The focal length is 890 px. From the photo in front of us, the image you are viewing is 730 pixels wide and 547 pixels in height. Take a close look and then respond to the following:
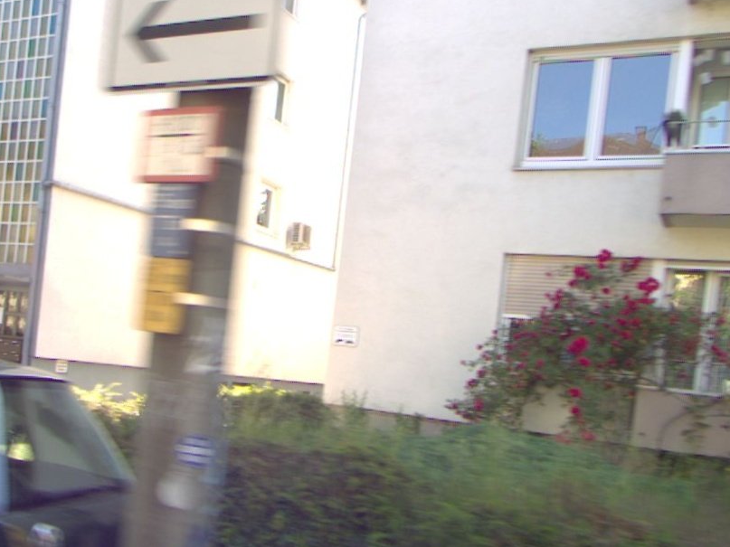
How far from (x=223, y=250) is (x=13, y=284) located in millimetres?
14831

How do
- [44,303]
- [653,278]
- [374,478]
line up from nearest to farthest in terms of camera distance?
1. [374,478]
2. [653,278]
3. [44,303]

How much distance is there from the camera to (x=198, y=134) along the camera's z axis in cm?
243

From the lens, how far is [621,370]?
12739mm

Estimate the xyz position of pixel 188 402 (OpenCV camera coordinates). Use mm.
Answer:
(-488, 341, 2420)

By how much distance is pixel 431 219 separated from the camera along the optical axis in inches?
544

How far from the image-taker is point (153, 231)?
2410 millimetres

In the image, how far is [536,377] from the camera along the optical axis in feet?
38.8

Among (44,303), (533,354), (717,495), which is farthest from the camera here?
(44,303)

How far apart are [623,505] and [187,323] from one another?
5.45 metres

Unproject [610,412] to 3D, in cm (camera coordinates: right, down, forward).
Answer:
(319, 181, 1243)

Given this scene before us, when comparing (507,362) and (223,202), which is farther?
(507,362)

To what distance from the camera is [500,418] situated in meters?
11.8

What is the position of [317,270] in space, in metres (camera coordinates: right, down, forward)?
(-1.42, -0.06, 26.45)

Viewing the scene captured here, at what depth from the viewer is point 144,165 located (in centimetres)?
248

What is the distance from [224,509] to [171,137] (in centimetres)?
441

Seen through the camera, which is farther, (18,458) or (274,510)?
(274,510)

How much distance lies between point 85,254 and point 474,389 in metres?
8.25

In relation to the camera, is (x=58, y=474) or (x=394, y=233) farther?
(x=394, y=233)

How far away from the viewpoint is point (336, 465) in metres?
6.19

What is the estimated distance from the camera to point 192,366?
2.43m

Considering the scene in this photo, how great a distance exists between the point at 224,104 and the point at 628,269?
10.7 meters

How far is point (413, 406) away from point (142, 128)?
11.3 m
